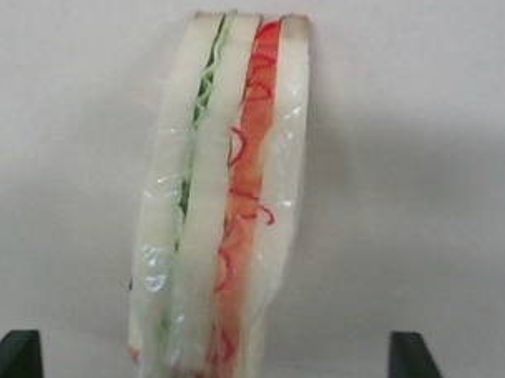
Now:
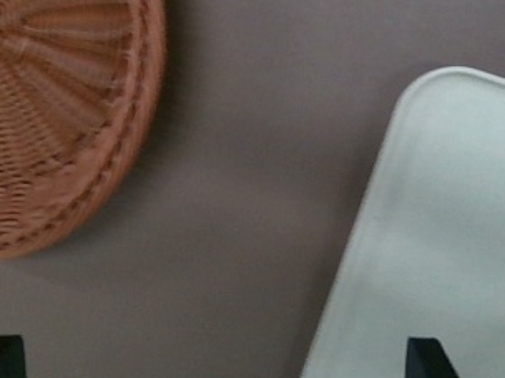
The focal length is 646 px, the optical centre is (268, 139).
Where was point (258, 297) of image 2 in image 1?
out of view
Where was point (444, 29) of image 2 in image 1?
out of view
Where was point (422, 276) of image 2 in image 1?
out of view
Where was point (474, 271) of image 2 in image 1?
out of view
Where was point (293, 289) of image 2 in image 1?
out of view
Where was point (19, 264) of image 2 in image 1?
out of view
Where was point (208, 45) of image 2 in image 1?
out of view
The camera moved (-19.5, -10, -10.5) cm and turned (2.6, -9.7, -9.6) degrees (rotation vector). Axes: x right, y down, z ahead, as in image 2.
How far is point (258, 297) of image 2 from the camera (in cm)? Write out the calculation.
Match in image 1: out of view, so can't triangulate
Depth by eye: about 42.2 cm
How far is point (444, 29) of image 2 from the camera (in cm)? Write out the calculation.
Match in image 1: out of view, so can't triangulate
Depth by eye: about 36.9 cm
